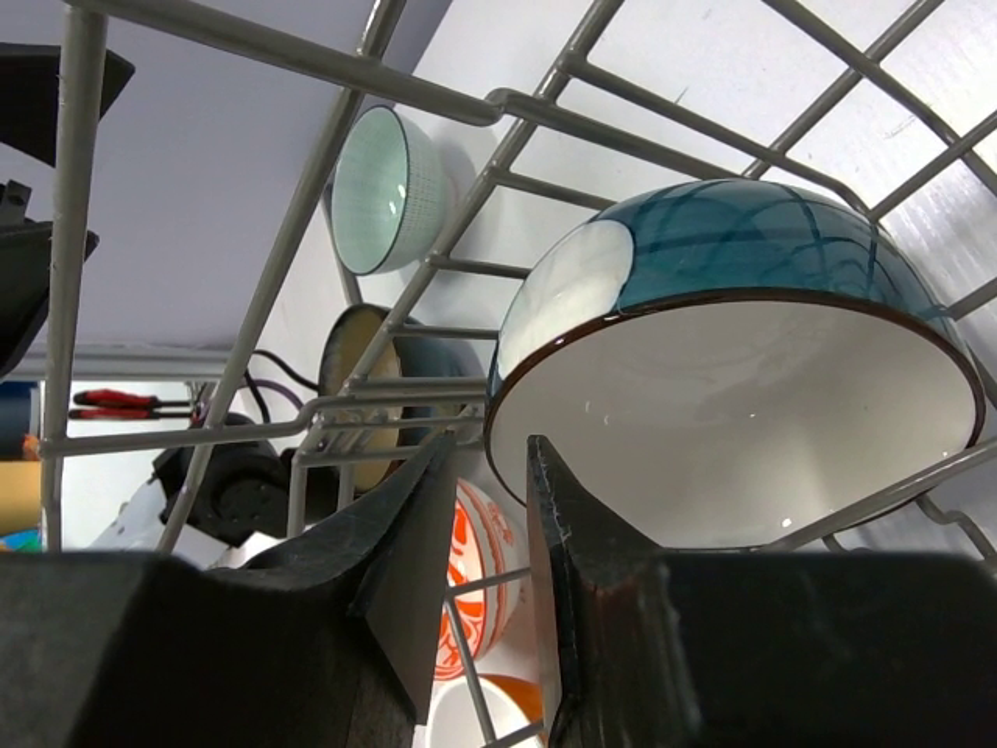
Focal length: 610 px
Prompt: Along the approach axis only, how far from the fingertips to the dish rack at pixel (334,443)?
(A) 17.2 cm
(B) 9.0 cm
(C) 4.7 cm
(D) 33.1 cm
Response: (C)

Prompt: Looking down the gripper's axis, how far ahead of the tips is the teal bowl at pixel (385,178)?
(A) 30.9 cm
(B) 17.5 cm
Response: (A)

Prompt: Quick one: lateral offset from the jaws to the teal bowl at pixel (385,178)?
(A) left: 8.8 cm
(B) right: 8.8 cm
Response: (A)

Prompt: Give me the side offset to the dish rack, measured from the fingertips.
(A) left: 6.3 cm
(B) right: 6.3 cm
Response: (A)

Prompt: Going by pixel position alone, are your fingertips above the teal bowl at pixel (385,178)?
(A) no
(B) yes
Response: (A)

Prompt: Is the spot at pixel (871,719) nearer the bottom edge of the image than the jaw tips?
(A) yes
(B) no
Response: (A)

